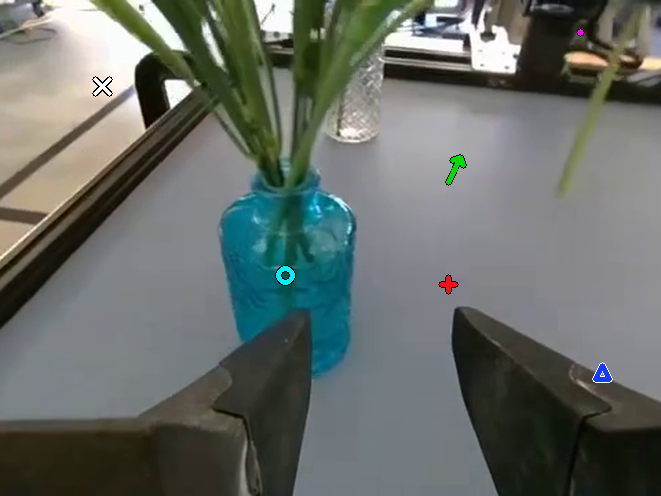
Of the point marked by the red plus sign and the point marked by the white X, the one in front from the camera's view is the point marked by the red plus sign.
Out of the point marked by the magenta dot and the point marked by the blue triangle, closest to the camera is the point marked by the blue triangle.
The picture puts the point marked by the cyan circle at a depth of 18.7 cm.
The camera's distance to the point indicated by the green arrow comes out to 41.5 cm.
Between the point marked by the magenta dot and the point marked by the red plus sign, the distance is 41.2 cm.
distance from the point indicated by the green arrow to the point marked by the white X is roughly 273.7 cm
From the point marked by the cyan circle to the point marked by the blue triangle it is 18.5 cm.
